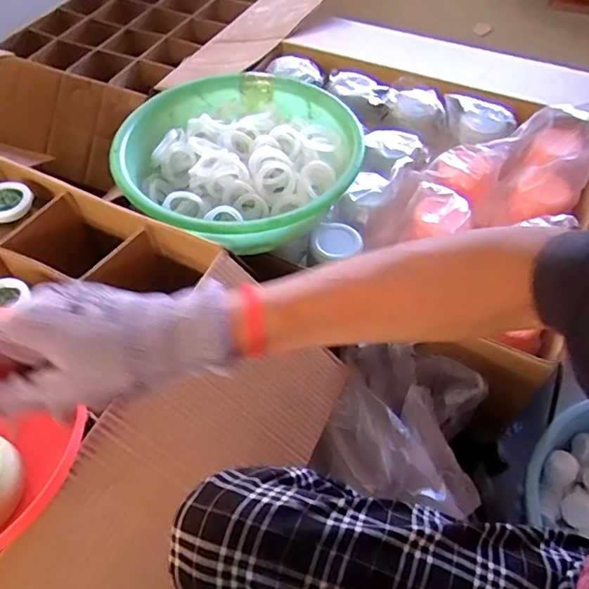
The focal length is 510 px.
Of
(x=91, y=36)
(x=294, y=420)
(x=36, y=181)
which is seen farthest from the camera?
(x=91, y=36)

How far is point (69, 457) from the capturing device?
1.402ft

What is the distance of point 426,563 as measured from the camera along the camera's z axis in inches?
14.40

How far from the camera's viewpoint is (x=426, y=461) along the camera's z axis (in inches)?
24.39

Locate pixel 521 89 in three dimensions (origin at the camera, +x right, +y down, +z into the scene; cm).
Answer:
(55.5, -50.0, 123.4)

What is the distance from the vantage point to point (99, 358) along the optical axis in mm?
255

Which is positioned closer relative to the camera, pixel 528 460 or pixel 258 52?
pixel 528 460

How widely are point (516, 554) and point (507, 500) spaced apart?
1.276ft

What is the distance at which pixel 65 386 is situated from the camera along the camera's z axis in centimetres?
25.2

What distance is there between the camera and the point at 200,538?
34.4cm

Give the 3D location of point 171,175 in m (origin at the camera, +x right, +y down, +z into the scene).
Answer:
(-0.191, -0.185, 0.785)

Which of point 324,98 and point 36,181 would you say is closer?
point 36,181

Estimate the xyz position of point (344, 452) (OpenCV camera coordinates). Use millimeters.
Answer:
(65, 206, 660)

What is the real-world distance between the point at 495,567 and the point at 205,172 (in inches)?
24.06

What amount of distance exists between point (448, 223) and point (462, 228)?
0.023m

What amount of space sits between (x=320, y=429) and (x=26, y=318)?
1.367 ft

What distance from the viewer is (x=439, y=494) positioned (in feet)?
1.945

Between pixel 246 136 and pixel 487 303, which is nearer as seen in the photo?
pixel 487 303

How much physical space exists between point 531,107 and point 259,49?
58.5 centimetres

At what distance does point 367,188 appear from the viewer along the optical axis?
0.841m

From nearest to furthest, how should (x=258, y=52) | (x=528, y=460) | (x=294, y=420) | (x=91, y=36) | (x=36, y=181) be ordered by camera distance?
(x=294, y=420), (x=36, y=181), (x=528, y=460), (x=258, y=52), (x=91, y=36)

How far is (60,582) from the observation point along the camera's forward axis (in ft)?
1.352

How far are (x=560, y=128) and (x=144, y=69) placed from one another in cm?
93.0
